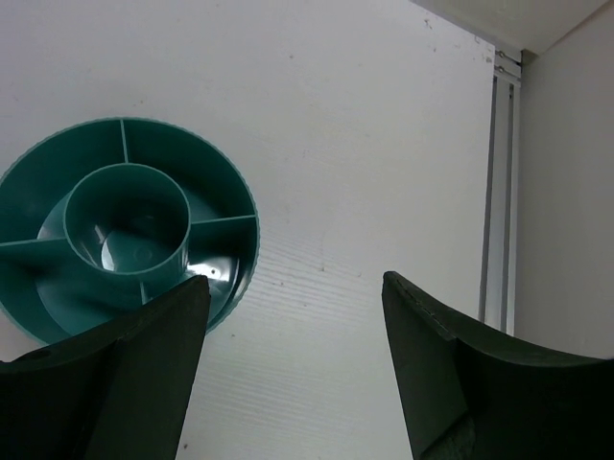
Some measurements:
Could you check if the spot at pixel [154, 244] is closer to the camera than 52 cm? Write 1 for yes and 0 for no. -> 1
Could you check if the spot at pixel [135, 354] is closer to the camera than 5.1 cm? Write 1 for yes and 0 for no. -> 0
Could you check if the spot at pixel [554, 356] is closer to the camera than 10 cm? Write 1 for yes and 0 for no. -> 1
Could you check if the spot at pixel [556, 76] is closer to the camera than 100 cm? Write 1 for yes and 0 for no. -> 1
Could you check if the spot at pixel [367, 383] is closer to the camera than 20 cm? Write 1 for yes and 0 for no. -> 0
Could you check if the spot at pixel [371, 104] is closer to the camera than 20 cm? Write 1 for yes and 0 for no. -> 0
